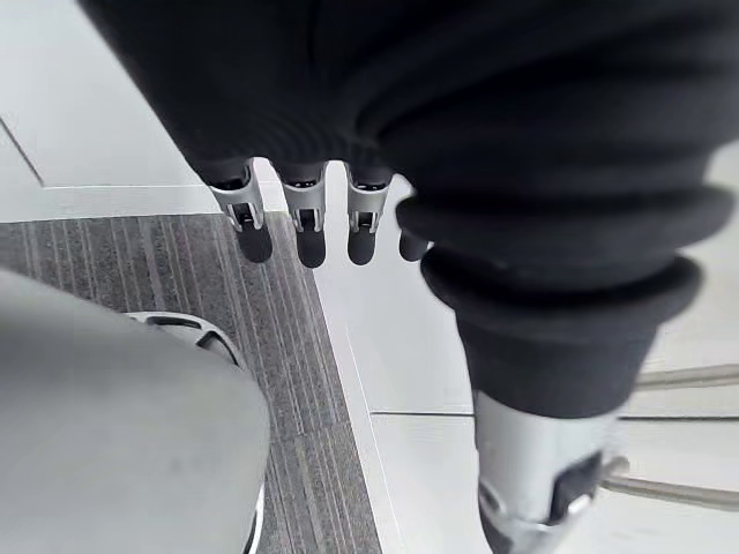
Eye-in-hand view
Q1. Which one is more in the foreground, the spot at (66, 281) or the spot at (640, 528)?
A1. That would be the spot at (640, 528).

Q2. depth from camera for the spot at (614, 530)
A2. Around 222 mm.

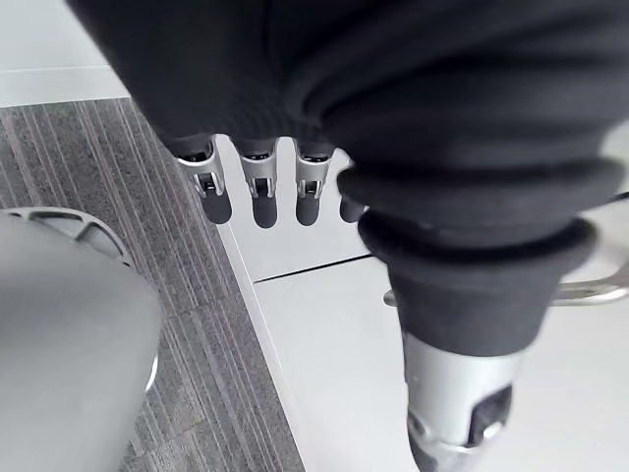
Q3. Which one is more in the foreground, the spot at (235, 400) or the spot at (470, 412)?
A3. That would be the spot at (470, 412).

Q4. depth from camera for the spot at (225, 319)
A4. Around 591 mm.

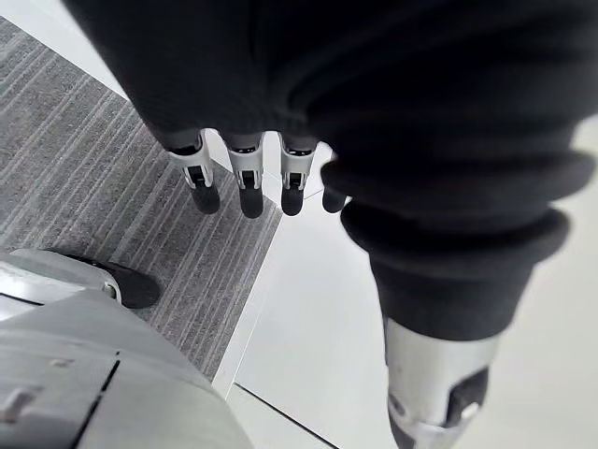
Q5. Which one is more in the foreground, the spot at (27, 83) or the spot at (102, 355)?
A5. That would be the spot at (102, 355).

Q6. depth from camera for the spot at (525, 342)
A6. Around 197 mm.

